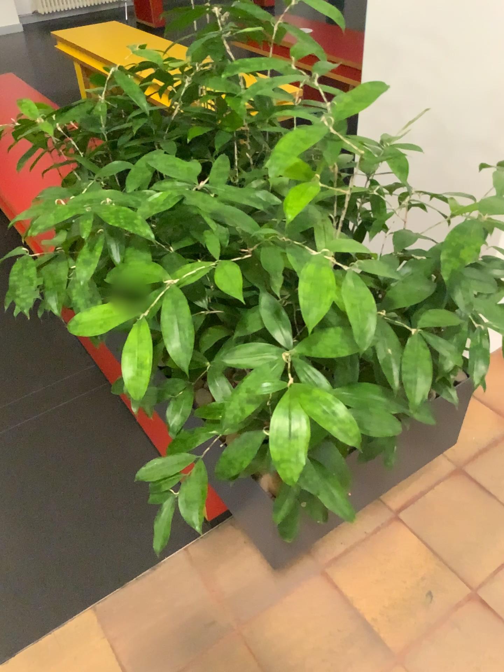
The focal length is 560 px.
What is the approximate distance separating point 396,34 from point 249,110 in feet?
2.60

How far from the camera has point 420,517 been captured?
1444 millimetres

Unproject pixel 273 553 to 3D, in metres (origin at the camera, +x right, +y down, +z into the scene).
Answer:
(0.04, 0.42, 1.03)

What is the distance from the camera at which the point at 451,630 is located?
1.23m

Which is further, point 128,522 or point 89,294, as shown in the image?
point 128,522

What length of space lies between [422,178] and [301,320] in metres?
0.98

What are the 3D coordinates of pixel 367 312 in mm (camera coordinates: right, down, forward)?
(134, -19, 641)

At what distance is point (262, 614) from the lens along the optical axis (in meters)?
1.27

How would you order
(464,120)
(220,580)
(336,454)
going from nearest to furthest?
(336,454) → (220,580) → (464,120)

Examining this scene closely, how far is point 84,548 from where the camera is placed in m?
1.42

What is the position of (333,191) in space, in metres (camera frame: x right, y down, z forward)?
(0.11, -0.19, 0.76)

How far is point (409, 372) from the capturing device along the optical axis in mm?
713

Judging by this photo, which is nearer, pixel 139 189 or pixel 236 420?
pixel 236 420

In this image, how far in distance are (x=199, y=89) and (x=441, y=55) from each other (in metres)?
0.66

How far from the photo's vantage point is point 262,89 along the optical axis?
72 centimetres

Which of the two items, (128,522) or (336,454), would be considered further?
(128,522)

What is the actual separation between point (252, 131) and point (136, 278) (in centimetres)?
58

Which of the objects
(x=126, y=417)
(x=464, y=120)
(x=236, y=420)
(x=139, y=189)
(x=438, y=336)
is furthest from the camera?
(x=126, y=417)

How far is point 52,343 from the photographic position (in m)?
2.04

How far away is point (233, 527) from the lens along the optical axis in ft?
4.77

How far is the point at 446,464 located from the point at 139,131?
1201 millimetres

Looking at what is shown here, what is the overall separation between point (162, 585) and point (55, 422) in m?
0.66

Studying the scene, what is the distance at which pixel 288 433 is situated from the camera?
23.9 inches
